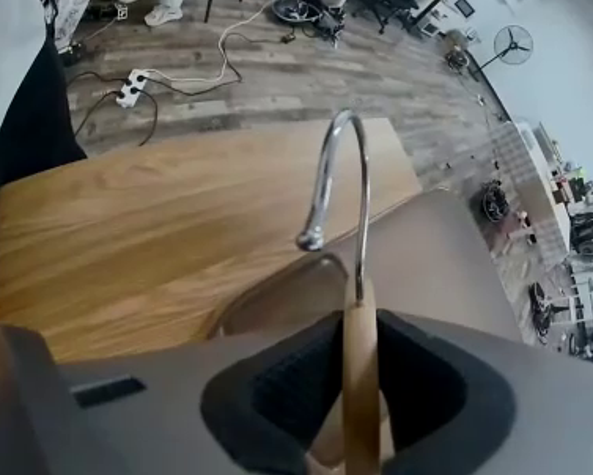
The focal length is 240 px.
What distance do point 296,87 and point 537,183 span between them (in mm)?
1969

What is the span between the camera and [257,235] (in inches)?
14.09

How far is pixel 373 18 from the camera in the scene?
2028 millimetres

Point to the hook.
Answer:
[326,169]

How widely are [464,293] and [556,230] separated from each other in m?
2.036

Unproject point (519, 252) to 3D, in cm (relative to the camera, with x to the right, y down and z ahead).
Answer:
(273.0, 30.7, 215.8)

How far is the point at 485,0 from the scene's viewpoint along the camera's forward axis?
1889 mm

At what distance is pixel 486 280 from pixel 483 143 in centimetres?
349.1

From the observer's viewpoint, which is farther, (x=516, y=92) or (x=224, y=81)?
(x=516, y=92)

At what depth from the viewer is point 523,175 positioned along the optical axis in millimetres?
1263

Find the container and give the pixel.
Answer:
(458,257)

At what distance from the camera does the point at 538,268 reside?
7.725 ft

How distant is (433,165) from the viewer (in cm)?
179.9

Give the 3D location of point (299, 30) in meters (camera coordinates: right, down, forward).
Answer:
(-0.072, -1.639, 1.511)

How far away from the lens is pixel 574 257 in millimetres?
2852

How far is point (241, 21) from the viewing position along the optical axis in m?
1.326

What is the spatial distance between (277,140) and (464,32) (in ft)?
17.124

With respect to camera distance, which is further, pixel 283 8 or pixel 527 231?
pixel 527 231

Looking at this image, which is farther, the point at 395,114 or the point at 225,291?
the point at 395,114
